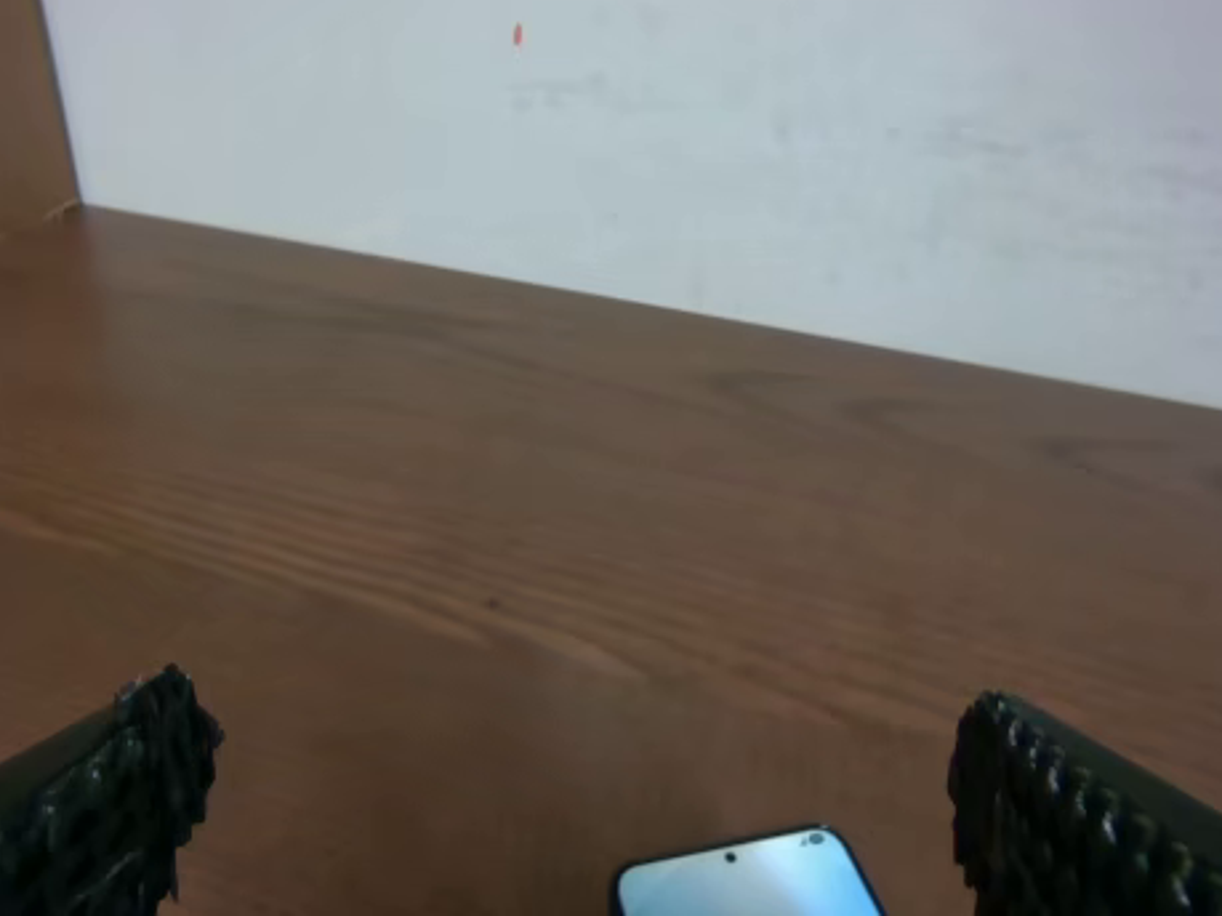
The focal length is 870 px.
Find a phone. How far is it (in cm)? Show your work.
Pixel: (778, 874)
Opposite edges: (621, 870), (858, 870)
Size in the image = 858 - 621 = 237 px
True size ≈ 6.9 cm
Distance = focal length * true size / size in the image = 870 * 6.9 / 237 = 25.3 cm
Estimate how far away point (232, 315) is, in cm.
53.9
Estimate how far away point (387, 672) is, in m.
0.31
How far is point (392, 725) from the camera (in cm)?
29.2
